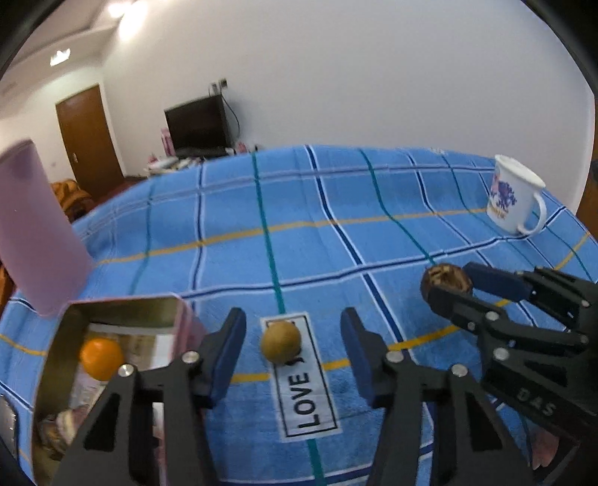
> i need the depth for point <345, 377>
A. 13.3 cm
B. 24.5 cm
A
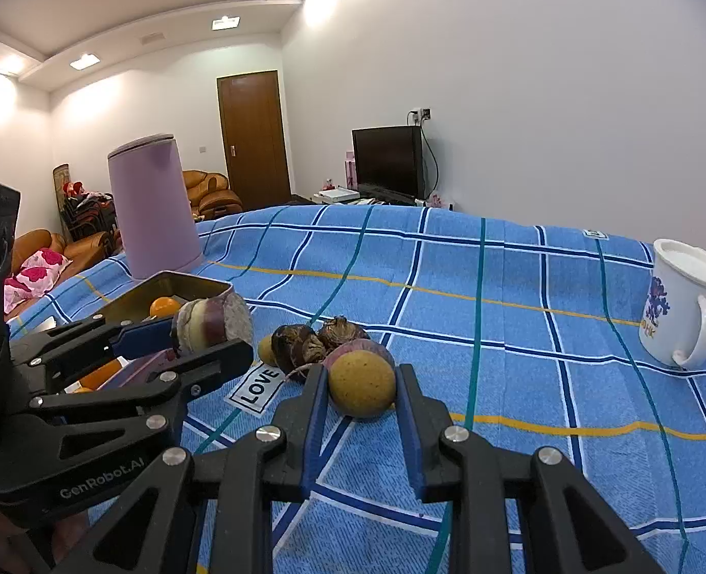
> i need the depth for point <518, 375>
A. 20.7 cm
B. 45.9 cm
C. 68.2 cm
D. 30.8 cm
A
